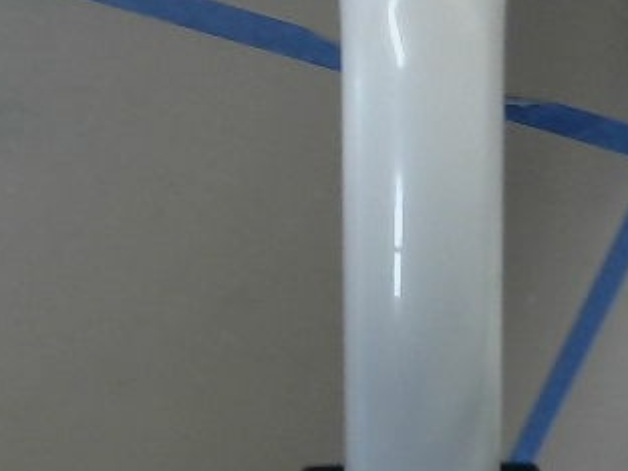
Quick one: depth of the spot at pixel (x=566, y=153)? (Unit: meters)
0.290
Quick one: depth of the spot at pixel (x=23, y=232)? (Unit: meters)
0.296
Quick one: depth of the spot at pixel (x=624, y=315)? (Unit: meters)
0.320
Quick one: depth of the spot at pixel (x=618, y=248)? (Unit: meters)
0.307
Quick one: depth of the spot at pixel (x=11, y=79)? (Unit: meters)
0.272
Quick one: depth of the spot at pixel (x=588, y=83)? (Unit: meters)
0.279
